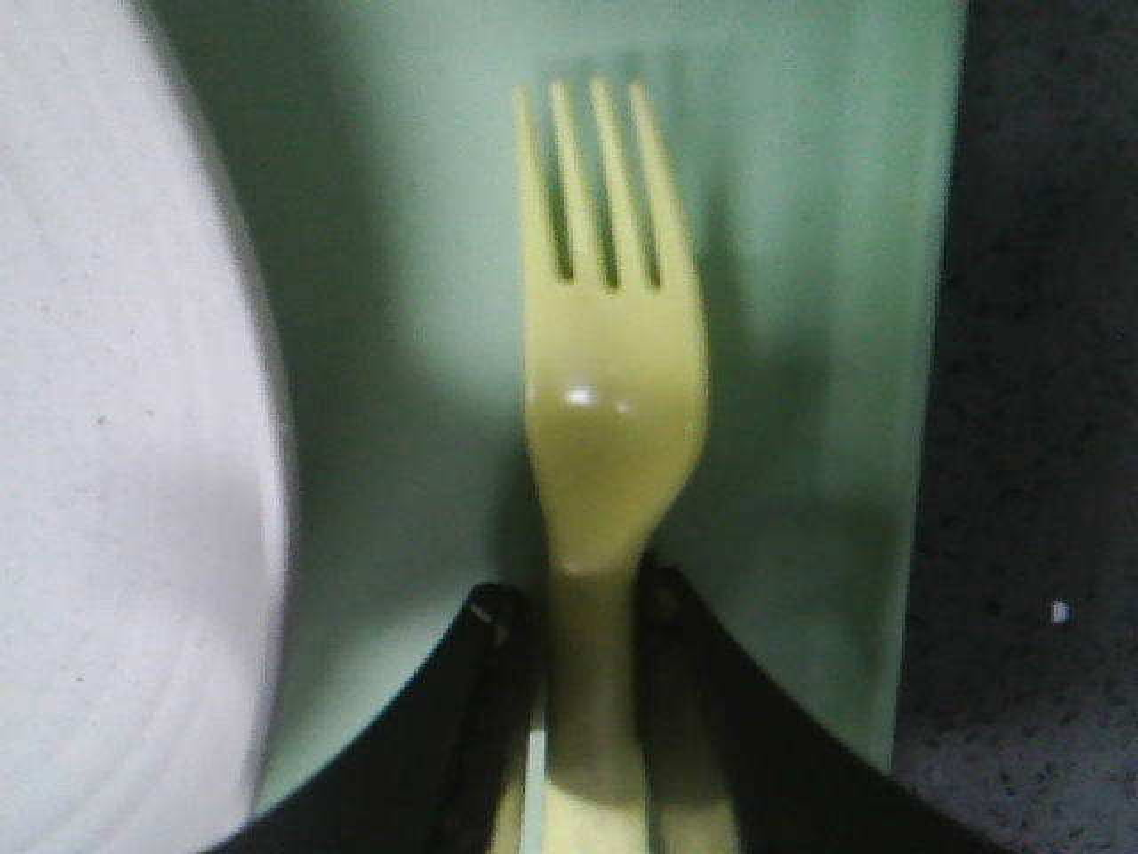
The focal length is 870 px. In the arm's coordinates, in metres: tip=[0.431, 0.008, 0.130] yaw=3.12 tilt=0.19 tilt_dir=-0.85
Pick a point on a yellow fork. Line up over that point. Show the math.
Yellow fork: pixel (614, 347)
Going straight down, the gripper lands at: (585, 646)
Gap right in the picture ≈ 0.004 m
Gap up in the picture ≈ 0.040 m
Picture right, in the arm's axes = (cos(yaw), sin(yaw)) = (cos(3.12), sin(3.12)) = (-1.000, 0.022)
Picture up, in the arm's axes = (-sin(yaw), cos(yaw)) = (-0.022, -1.000)
Move = gap right × picture right + gap up × picture up = 0.004 × (-1.000, 0.022) + 0.040 × (-0.022, -1.000) = (-0.005, -0.040) m
New position = tip + move = (0.431, 0.008) + (-0.005, -0.040) = (0.426, -0.032) m
Length of the move = √((-0.005)² + (-0.040)²) = 0.040 m
Already lined up (within 0.02 m)? 0.040 ≥ 0.02, so no
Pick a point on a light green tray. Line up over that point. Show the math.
Light green tray: pixel (358, 114)
Going straight down, the gripper lands at: (585, 646)
Gap right in the picture ≈ -0.029 m
Gap up in the picture ≈ 0.069 m
Picture right, in the arm's axes = (cos(yaw), sin(yaw)) = (cos(3.12), sin(3.12)) = (-1.000, 0.022)
Picture up, in the arm's axes = (-sin(yaw), cos(yaw)) = (-0.022, -1.000)
Move = gap right × picture right + gap up × picture up = -0.029 × (-1.000, 0.022) + 0.069 × (-0.022, -1.000) = (0.027, -0.070) m
New position = tip + move = (0.431, 0.008) + (0.027, -0.070) = (0.458, -0.062) m
Length of the move = √(0.027² + (-0.070)²) = 0.075 m
Already lined up (within 0.02 m)? 0.075 ≥ 0.02, so no
